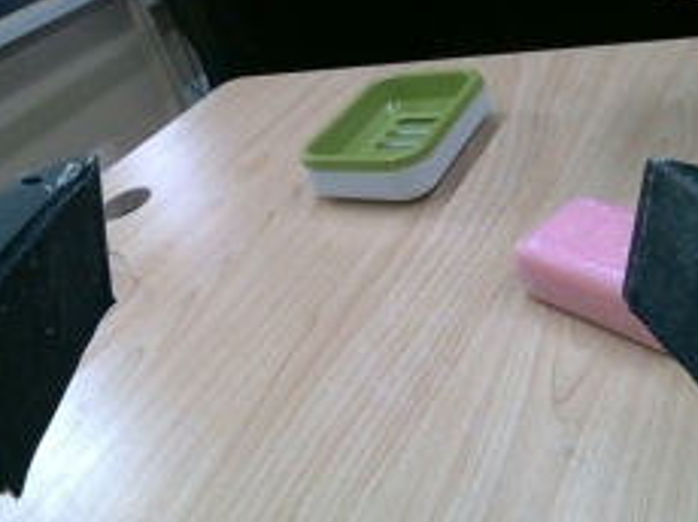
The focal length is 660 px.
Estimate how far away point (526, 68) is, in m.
0.547
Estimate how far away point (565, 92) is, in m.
0.488
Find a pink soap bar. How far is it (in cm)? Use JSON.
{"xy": [572, 256], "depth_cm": 28.7}
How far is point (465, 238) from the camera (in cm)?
37.7
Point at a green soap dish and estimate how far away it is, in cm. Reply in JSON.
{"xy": [368, 141], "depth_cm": 49.7}
